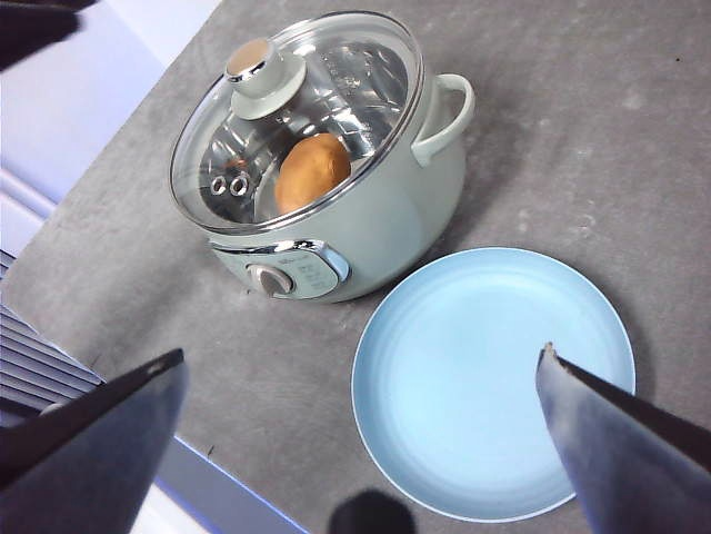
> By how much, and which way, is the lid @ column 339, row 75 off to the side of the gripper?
23 millimetres left
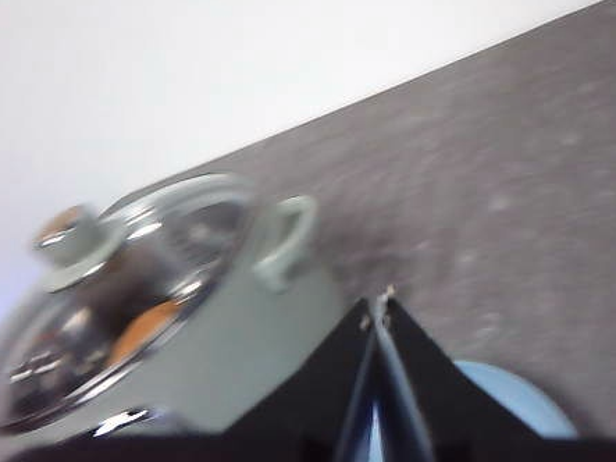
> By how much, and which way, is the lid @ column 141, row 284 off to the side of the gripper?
191 millimetres left
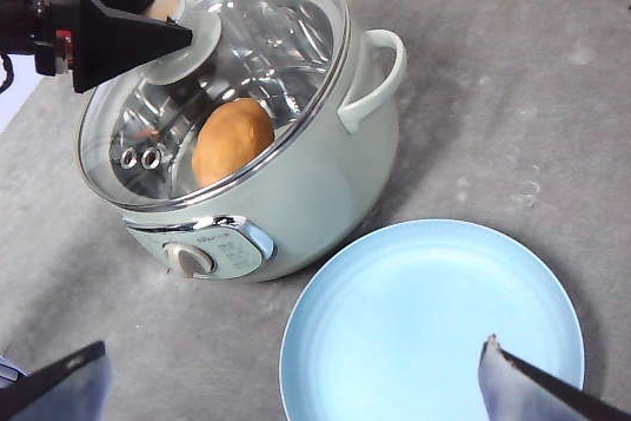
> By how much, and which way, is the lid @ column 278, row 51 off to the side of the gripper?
15 millimetres left
